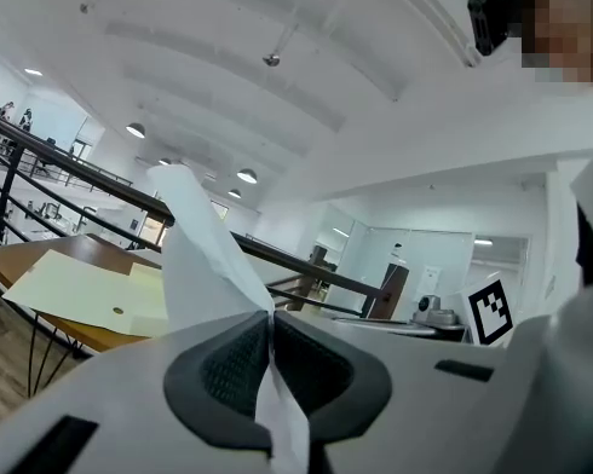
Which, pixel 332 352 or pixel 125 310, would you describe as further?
pixel 125 310

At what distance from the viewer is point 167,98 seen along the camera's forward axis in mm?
3017

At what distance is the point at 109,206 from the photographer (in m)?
3.910

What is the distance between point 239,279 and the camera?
0.116m

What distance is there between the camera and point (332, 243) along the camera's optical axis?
4454mm

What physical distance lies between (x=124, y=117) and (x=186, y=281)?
6.082 m

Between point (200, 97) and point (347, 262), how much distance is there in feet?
17.173

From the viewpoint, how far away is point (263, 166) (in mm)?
5125

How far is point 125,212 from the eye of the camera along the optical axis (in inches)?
181.97

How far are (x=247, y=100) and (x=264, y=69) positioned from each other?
844 millimetres

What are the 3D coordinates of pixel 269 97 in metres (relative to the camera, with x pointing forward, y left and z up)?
(2.922, 0.450, 2.670)

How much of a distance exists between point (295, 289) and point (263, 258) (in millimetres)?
2003

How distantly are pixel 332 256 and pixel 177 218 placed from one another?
450.1 cm

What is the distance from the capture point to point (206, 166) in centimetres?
562.8

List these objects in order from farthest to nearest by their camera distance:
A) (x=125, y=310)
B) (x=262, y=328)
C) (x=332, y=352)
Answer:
(x=125, y=310) → (x=262, y=328) → (x=332, y=352)

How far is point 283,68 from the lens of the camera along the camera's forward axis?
90.22 inches

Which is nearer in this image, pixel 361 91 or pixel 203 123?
pixel 361 91

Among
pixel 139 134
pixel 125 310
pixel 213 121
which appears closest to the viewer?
pixel 125 310

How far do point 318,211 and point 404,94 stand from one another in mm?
2644

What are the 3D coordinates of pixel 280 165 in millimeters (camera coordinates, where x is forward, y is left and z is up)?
(4946, 434, 2045)

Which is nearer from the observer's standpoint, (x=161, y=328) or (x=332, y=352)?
(x=332, y=352)

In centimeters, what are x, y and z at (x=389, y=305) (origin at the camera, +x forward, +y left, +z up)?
(156.2, -84.3, -61.7)

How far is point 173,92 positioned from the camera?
2.868 meters
